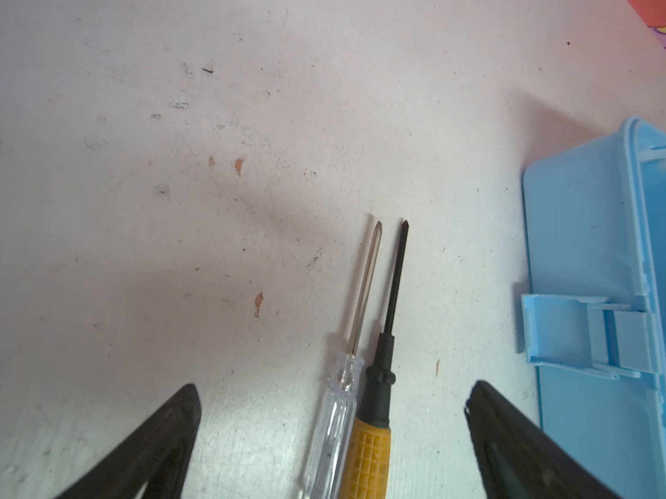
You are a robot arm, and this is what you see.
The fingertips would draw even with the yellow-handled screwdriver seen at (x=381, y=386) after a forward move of 4.0 centimeters.
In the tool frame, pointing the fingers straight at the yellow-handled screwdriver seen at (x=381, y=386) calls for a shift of 2.7 centimeters to the right and 4.4 centimeters down.
